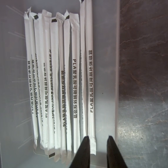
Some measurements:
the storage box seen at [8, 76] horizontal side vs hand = left
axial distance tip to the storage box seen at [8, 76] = 8 centimetres
